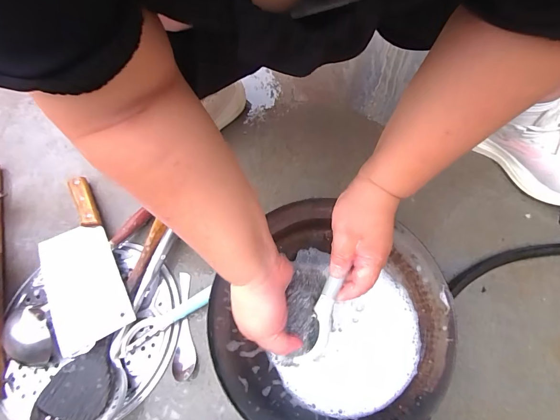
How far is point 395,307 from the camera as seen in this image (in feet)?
1.582

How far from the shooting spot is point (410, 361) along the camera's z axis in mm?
449

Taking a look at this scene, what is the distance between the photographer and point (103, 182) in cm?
64.6

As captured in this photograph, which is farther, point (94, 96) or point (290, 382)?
point (290, 382)

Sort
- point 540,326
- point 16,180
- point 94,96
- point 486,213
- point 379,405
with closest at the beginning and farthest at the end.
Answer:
point 94,96 → point 379,405 → point 540,326 → point 486,213 → point 16,180

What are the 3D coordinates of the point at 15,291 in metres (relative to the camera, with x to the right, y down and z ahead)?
(-0.446, 0.138, 0.550)

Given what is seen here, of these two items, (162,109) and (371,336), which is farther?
(371,336)

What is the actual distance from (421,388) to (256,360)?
0.219 meters

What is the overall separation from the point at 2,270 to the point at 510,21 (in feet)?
2.486

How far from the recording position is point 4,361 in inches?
19.37

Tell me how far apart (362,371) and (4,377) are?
0.527 m

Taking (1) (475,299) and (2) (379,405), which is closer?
(2) (379,405)

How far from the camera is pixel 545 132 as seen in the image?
503 mm

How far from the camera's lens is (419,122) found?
308mm

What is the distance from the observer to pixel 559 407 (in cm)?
44.2

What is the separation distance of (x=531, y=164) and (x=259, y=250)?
1.637ft

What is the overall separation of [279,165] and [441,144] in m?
0.360

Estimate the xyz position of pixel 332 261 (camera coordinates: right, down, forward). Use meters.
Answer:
(0.059, 0.058, 0.366)

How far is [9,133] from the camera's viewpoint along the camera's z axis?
0.720 meters

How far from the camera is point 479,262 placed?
1.740ft

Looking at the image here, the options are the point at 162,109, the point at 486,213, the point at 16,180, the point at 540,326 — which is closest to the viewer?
the point at 162,109

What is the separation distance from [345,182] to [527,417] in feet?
1.404

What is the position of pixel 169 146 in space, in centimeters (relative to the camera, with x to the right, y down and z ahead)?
(-8.8, -5.0, 25.9)
